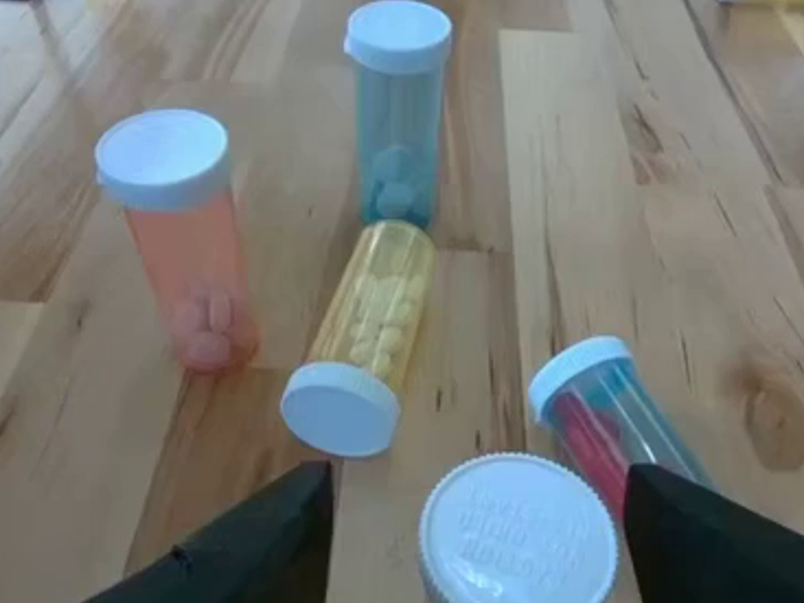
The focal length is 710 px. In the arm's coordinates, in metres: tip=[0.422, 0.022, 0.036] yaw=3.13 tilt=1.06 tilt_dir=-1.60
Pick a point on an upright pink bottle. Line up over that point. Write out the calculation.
Upright pink bottle: pixel (511, 597)
Spot straight below the gripper: (492, 497)
Gap right in the picture ≈ -0.001 m
Gap up in the picture ≈ -0.021 m
Picture right, in the arm's axes = (cos(yaw), sin(yaw)) = (cos(3.13), sin(3.13)) = (-1.000, 0.012)
Picture up, in the arm's axes = (-sin(yaw), cos(yaw)) = (-0.012, -1.000)
Move = gap right × picture right + gap up × picture up = -0.001 × (-1.000, 0.012) + (-0.021) × (-0.012, -1.000) = (0.001, 0.021) m
New position = tip + move = (0.422, 0.022) + (0.001, 0.021) = (0.423, 0.043) m
Distance to move = √(0.001² + 0.021²) = 0.021 m
Lined up before the move (within 0.02 m)? 0.021 ≥ 0.02, so no
